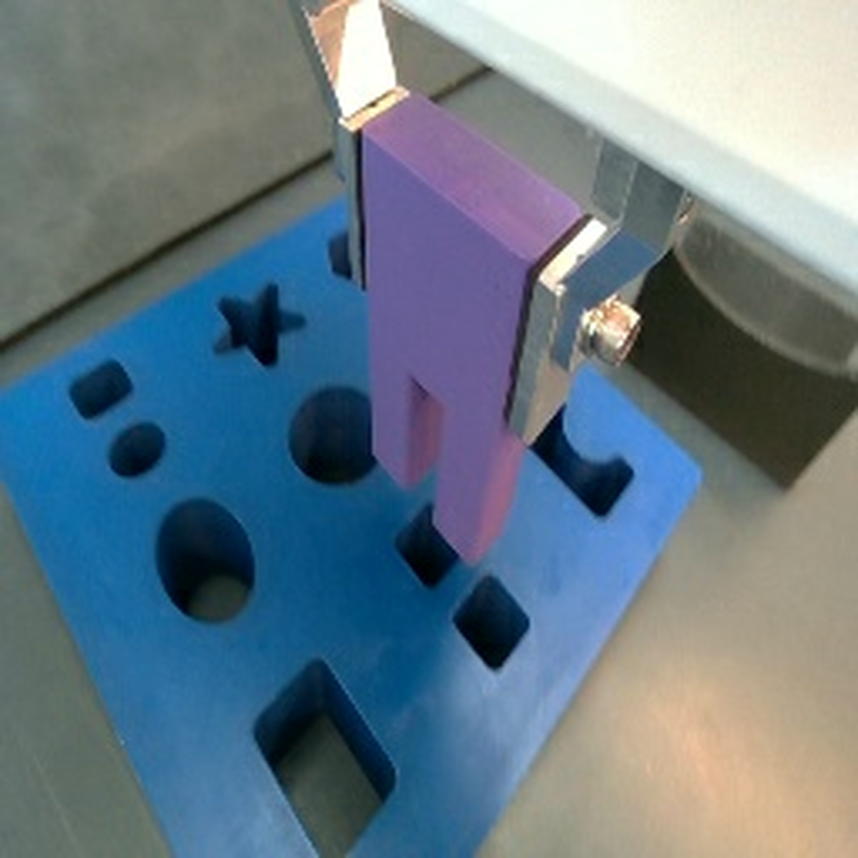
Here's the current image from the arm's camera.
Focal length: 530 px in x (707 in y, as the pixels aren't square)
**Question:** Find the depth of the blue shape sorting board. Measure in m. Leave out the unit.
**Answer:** 0.228

